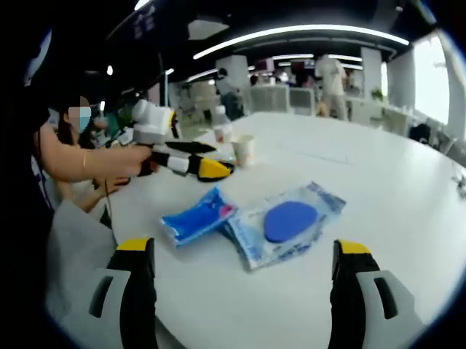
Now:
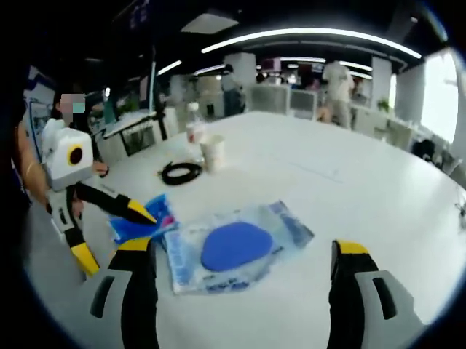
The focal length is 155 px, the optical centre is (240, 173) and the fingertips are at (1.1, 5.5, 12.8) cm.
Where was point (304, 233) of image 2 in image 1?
[338, 202]
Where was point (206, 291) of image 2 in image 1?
[279, 259]
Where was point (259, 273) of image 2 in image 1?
[315, 236]
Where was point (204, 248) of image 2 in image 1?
[265, 226]
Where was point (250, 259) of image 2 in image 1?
[305, 227]
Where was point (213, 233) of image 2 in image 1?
[269, 213]
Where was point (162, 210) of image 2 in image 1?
[216, 202]
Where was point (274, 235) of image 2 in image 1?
[317, 207]
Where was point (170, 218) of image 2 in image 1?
[226, 207]
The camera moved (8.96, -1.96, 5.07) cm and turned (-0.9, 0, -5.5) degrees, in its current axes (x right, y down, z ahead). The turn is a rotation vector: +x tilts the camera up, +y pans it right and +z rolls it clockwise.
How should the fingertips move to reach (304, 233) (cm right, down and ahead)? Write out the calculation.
In image 1: (338, 202)
Lens distortion: too large to triangulate
Depth by eye ≈ 20.5 cm
Right of the camera ≈ 9.6 cm
Down from the camera ≈ 8.9 cm
Offset = (right, down, depth) − fingertips = (9.6, 8.9, 20.5) − (1.1, 5.5, 12.8) = (8.5, 3.4, 7.7) cm
Is that point where the fingertips would close? no
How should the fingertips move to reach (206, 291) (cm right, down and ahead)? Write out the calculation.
In image 1: (279, 259)
Lens distortion: too large to triangulate
Depth by eye ≈ 15.4 cm
Right of the camera ≈ -4.4 cm
Down from the camera ≈ 15.3 cm
Offset = (right, down, depth) − fingertips = (-4.4, 15.3, 15.4) − (1.1, 5.5, 12.8) = (-5.5, 9.8, 2.6) cm
Is that point where the fingertips would close? no
